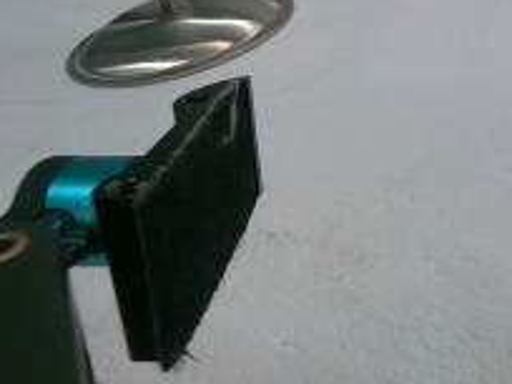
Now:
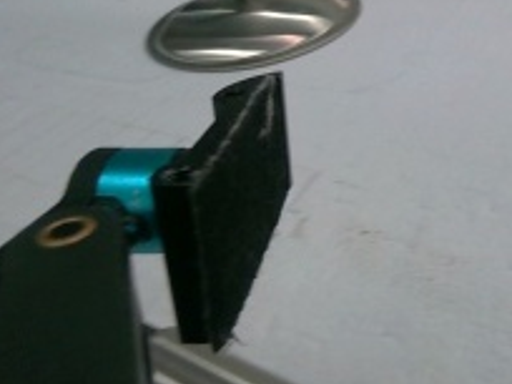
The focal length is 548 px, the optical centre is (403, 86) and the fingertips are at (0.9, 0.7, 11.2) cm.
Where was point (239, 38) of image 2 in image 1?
[162, 49]
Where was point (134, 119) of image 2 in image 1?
[44, 141]
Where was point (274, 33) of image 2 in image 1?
[200, 41]
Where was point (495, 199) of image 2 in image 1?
[415, 188]
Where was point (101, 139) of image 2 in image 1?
[4, 164]
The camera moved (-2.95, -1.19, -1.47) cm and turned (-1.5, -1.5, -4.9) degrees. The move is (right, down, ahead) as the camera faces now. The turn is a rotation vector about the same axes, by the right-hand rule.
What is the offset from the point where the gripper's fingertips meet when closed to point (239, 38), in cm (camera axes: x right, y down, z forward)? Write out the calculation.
Match in image 1: (162, 49)
Lens distortion: small
Without the rotation = (162, 49) rotated by (1.5, 1.5, 4.9) degrees = (183, 15)
Disparity in x = 183 - 239 = -56 px
Pixels from centre = 183 - 403 = -220 px
Depth = (focal length * move right - pixels from centre * move ahead) / disparity = (548 * (-2.95) - (-220) * (-1.47)) / (-56) = (-1616.6 - 323.4) / (-56) = -1940 / (-56) = 34.6 cm
Right of the camera = (x - centre x) * depth / focal length = (239 - 403) * 34.6 / 548 = -10.4 cm
Down from the camera = (y - centre y) * depth / focal length = (38 - 86) * 34.6 / 548 = -3.0 cm
Offset = (right, down, depth) - fingertips = (-10.4, -3.0, 34.6) - (0.9, 0.7, 11.2) = (-11.3, -3.7, 23.4) cm
Would closing now pinch that exact spot? no
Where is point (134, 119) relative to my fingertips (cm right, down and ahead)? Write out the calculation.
Match in image 1: (44, 141)
Lens distortion: small
Without the rotation = (44, 141) rotated by (1.5, 1.5, 4.9) degrees = (62, 96)
Disparity in x = 62 - 134 = -72 px
Pixels from centre = 62 - 403 = -341 px
Depth = (focal length * move right - pixels from centre * move ahead) / disparity = (548 * (-2.95) - (-341) * (-1.47)) / (-72) = (-1616.6 - 501.27) / (-72) = -2117.87 / (-72) = 29.4 cm
Right of the camera = (x - centre x) * depth / focal length = (134 - 403) * 29.4 / 548 = -14.4 cm
Down from the camera = (y - centre y) * depth / focal length = (119 - 86) * 29.4 / 548 = 1.8 cm
Offset = (right, down, depth) - fingertips = (-14.4, 1.8, 29.4) - (0.9, 0.7, 11.2) = (-15.3, 1.1, 18.2) cm
Would closing now pinch that exact spot? no
